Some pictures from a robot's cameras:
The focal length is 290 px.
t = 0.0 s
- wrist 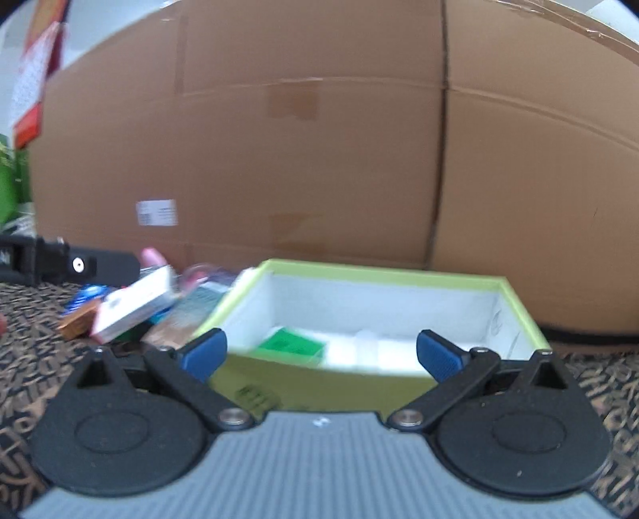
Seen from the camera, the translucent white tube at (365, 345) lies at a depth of 0.32 meters.
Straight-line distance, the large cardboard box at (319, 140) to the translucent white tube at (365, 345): 0.23 meters.
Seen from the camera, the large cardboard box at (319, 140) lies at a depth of 0.30 meters.
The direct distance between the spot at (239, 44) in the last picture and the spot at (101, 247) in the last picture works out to 0.43 meters.
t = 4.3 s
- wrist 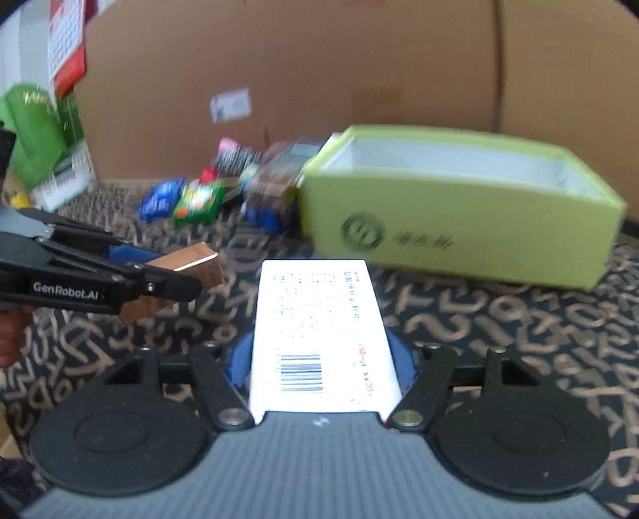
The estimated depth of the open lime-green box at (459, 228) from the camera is 0.22 meters.
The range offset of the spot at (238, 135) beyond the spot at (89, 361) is 0.26 meters.
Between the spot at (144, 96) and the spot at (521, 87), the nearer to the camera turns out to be the spot at (521, 87).
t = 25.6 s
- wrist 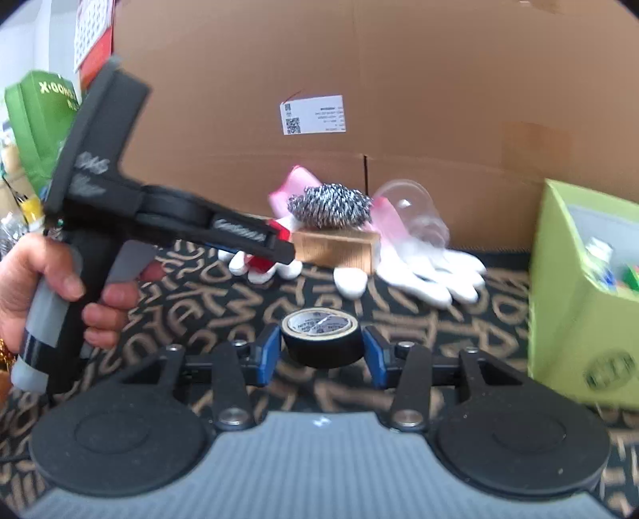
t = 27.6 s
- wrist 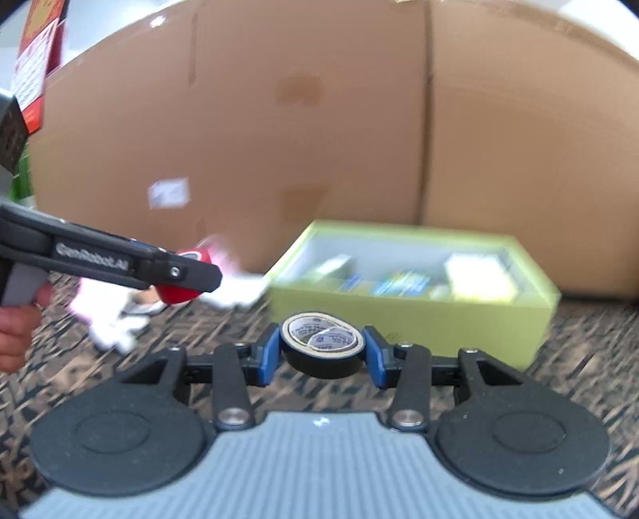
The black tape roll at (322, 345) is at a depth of 0.12 meters.
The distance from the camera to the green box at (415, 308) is 0.24 meters.
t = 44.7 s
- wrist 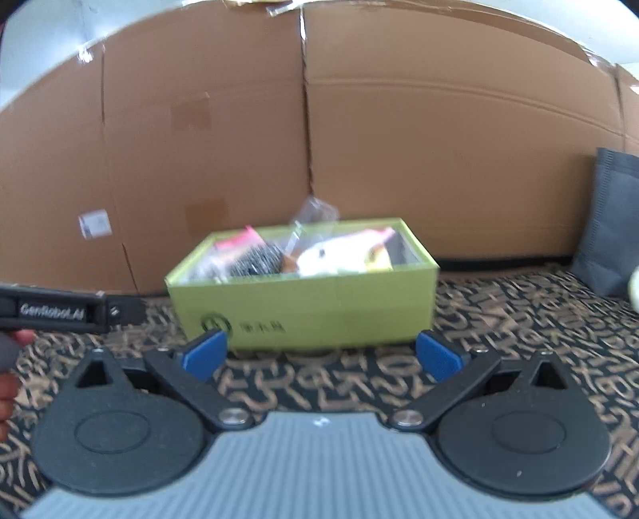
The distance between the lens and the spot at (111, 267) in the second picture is 0.12 meters.
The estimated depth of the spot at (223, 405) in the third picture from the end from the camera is 0.06 meters.
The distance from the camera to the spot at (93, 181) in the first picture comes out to 0.40 meters.
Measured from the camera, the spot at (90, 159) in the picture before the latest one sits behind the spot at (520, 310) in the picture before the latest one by 0.22 meters.
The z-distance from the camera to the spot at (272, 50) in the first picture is 0.27 meters.
